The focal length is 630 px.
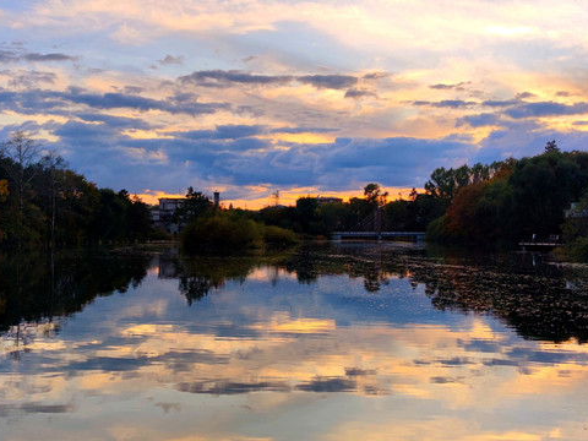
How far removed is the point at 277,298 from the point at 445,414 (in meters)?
14.7

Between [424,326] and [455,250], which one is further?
[455,250]

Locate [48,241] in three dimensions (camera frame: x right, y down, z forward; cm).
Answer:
(-2837, 248, 7435)

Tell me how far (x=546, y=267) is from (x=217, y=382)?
3674cm

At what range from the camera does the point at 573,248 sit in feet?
179

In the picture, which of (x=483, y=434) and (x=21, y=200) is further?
(x=21, y=200)

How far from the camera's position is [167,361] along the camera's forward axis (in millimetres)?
12750

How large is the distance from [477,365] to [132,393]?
677 cm

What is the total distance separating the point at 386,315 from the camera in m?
19.7

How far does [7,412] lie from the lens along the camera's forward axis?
9450 millimetres

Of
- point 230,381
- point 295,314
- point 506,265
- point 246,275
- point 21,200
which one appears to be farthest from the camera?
point 21,200

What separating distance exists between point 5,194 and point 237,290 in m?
50.5

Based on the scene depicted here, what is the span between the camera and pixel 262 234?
7819cm

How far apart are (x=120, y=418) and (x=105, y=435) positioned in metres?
0.66

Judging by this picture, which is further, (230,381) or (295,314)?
(295,314)

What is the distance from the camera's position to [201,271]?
37.5m

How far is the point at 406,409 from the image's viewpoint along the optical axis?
9.82m

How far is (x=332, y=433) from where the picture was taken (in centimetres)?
879

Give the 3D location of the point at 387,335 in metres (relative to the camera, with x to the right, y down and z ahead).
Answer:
(2.41, 2.95, 16.22)

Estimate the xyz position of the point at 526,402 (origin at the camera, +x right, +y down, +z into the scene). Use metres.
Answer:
(3.82, 2.99, 10.29)

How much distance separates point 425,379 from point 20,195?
66659mm

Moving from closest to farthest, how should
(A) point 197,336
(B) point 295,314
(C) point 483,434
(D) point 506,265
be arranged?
1. (C) point 483,434
2. (A) point 197,336
3. (B) point 295,314
4. (D) point 506,265

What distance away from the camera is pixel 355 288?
92.8 ft
